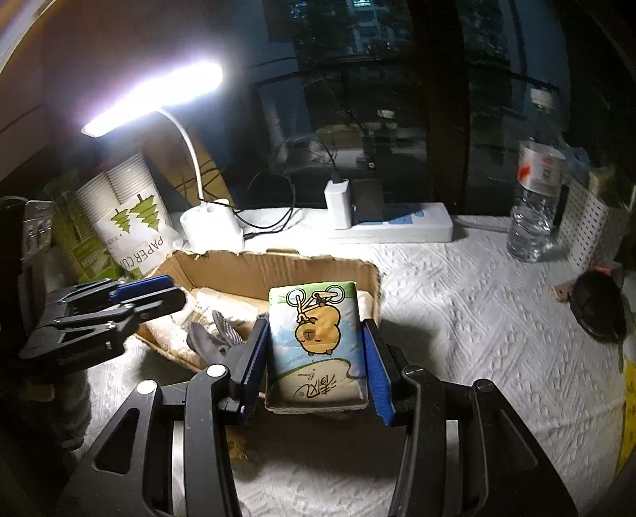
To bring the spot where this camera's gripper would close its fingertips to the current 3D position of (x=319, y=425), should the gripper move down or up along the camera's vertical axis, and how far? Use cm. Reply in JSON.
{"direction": "down", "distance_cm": 9.9}

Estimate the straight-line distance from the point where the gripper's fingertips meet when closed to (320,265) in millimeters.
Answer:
104

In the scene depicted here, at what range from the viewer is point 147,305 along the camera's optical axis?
142mm

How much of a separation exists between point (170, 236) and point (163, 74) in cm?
30.9

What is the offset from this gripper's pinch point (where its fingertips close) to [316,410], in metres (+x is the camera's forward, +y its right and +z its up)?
(-0.035, -0.001, -0.031)

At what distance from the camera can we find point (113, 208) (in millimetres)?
300

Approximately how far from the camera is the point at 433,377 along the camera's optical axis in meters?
0.07

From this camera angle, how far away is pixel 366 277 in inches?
8.54

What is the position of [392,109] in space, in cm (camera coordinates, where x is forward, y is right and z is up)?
(33.7, 12.9, 24.9)

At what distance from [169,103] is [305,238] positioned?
276mm

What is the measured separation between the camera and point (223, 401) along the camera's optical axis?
0.07 m

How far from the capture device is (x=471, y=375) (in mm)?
168

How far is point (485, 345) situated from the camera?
0.604 feet

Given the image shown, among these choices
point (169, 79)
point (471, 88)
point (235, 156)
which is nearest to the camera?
point (169, 79)

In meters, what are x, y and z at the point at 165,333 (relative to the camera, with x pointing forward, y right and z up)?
(0.232, -0.169, -0.083)

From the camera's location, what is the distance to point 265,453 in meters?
0.15

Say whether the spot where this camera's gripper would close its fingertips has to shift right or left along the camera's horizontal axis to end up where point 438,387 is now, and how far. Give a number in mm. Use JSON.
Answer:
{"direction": "right", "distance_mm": 40}

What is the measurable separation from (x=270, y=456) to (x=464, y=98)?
0.51 m

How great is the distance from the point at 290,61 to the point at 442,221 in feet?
1.17

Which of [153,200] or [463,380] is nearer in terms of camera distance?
[463,380]

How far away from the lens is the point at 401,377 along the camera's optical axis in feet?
0.24

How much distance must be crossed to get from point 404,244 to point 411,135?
0.20 meters

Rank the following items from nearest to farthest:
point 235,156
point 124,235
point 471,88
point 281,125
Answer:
point 471,88, point 124,235, point 281,125, point 235,156

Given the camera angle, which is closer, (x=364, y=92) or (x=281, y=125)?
(x=364, y=92)

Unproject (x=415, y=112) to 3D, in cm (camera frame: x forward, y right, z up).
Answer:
(32.7, 16.5, 24.3)

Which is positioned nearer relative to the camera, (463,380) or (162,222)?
(463,380)

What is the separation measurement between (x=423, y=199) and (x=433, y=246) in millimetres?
138
